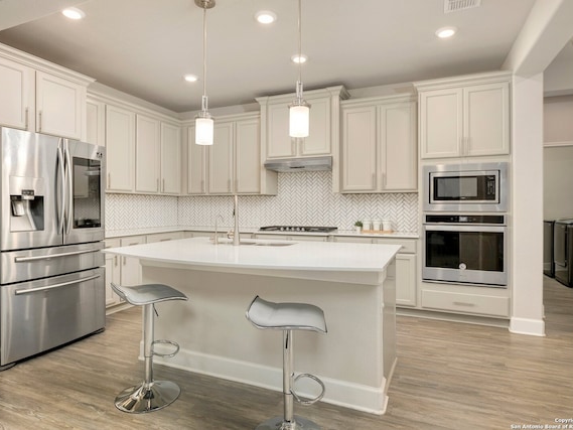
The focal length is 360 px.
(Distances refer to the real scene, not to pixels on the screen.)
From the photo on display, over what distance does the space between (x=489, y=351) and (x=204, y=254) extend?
2.51 metres

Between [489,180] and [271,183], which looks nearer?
[489,180]

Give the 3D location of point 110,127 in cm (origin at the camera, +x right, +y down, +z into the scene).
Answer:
(-206, -102, 413)

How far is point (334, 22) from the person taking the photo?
2.98 meters

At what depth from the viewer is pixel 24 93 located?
2985 mm

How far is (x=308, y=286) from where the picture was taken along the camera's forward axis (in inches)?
89.4

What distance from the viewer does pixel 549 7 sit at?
2430mm

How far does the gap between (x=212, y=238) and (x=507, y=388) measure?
8.10 feet

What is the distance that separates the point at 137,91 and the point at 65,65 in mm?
953

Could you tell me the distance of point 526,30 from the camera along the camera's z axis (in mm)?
3036

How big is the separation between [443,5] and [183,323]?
310 centimetres

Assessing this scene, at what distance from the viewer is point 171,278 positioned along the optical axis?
8.77 feet

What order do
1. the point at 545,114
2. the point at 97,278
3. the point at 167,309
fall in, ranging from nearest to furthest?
the point at 167,309 < the point at 97,278 < the point at 545,114

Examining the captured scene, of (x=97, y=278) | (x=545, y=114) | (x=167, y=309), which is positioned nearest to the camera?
(x=167, y=309)

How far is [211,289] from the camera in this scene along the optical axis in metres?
2.54

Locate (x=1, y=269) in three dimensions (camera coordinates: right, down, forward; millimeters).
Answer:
(-2100, 401, 2580)

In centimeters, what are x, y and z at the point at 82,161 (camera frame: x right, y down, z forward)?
(-184, -48, 317)

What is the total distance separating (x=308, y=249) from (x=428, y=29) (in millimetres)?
2199

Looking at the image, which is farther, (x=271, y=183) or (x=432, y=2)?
(x=271, y=183)

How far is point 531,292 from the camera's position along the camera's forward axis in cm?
349

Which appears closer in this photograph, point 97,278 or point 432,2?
point 432,2

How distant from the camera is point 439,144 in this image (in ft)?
12.7

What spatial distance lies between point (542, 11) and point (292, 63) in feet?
7.00
